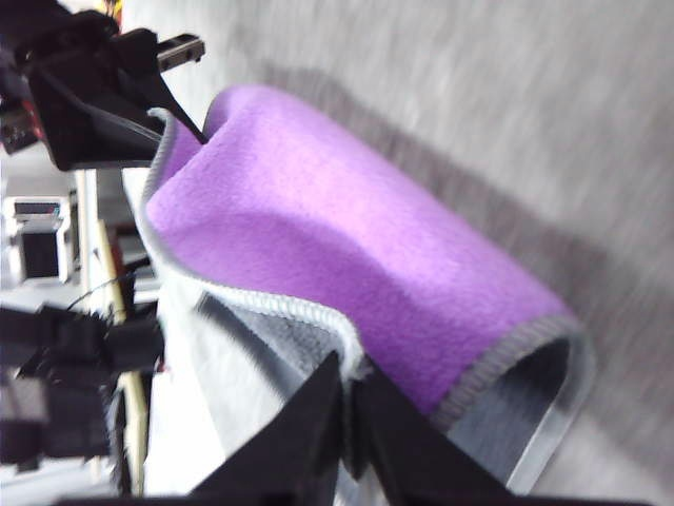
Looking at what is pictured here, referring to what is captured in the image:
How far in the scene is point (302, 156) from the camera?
0.610 ft

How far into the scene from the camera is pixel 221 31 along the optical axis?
1.093 feet

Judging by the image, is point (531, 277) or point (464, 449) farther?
point (464, 449)

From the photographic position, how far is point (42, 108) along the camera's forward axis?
228mm

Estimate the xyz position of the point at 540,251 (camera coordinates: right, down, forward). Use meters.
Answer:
(0.049, 0.000, 0.121)

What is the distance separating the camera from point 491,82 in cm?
13.2

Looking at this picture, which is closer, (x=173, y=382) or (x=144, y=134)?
(x=144, y=134)

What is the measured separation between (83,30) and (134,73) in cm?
3.0

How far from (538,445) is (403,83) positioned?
119 millimetres

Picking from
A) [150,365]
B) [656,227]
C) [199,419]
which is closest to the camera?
[656,227]

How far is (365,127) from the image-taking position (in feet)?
0.609

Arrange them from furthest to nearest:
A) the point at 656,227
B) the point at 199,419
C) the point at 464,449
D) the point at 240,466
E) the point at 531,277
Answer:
1. the point at 199,419
2. the point at 464,449
3. the point at 531,277
4. the point at 656,227
5. the point at 240,466

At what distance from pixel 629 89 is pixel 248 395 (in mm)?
289

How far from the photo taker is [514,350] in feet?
0.349

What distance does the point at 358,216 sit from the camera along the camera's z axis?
159 mm

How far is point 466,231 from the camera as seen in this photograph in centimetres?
13.9

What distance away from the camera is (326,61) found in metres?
0.209

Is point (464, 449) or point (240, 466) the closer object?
point (240, 466)

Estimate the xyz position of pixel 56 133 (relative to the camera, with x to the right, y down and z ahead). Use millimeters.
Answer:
(-142, -58, 235)

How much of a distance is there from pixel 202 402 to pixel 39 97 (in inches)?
11.70

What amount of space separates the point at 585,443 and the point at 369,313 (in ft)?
0.203

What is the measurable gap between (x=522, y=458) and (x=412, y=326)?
0.045 meters

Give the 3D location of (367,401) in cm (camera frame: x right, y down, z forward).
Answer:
(0.4, 3.0, 9.5)
